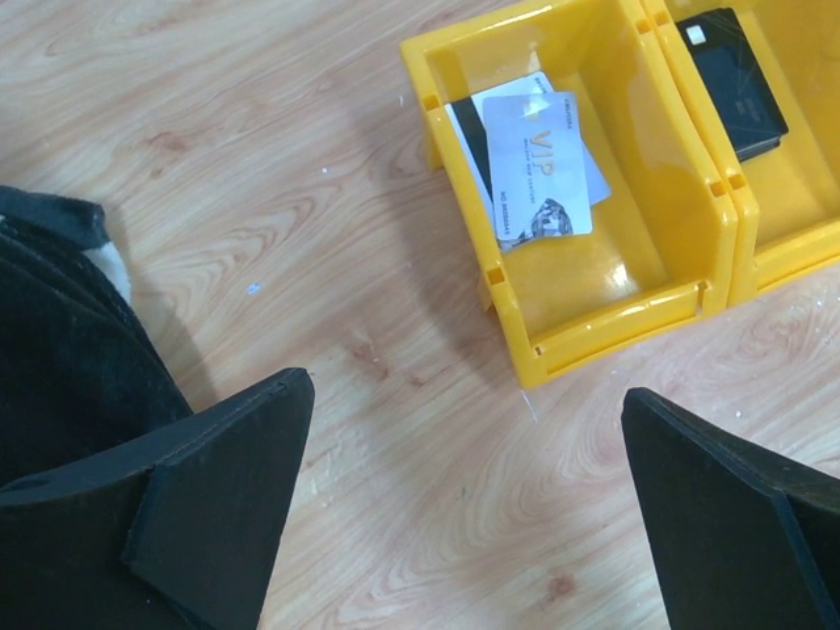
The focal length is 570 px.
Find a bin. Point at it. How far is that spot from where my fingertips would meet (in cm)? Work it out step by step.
Where the fingertips would meet: pixel (456, 391), depth ≈ 14.9 cm
Bin: pixel (586, 292), depth ≈ 33.2 cm
Forward = object depth - fingertip depth = 33.2 - 14.9 = 18.3 cm
Right of the fingertips ≈ 7.5 cm
Down from the fingertips ≈ -3.5 cm
Total distance = √(forward² + right² + down²) = √(18.3² + 7.5² + (-3.5)²) = 20.1 cm
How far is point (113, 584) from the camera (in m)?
0.07
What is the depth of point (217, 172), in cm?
34.3
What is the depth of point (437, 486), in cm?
32.3
